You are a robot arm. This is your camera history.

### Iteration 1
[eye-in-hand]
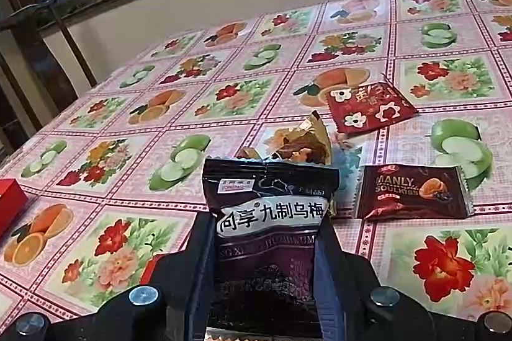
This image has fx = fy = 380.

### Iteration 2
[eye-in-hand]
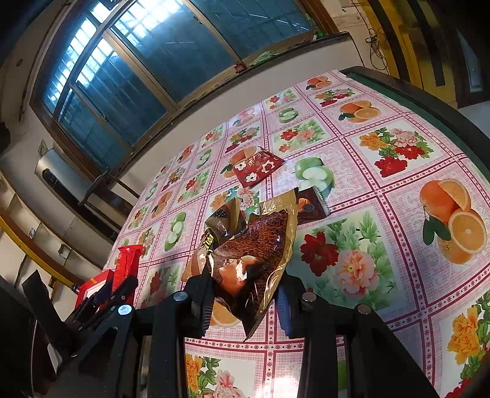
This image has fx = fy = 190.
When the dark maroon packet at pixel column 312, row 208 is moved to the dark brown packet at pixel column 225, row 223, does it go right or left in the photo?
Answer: left
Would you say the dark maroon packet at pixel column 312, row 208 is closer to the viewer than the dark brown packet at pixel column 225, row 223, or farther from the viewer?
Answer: farther
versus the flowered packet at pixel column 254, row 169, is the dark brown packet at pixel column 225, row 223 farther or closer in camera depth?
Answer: closer
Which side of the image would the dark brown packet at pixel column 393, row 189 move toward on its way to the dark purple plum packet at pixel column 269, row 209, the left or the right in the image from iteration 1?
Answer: left
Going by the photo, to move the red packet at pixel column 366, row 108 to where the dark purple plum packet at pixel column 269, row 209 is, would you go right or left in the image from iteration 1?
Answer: left
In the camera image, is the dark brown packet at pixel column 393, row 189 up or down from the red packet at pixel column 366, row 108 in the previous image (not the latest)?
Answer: down
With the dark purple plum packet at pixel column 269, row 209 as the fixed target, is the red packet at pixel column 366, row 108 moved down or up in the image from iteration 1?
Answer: down
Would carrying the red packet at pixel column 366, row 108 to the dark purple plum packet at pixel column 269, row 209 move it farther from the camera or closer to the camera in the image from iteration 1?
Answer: closer
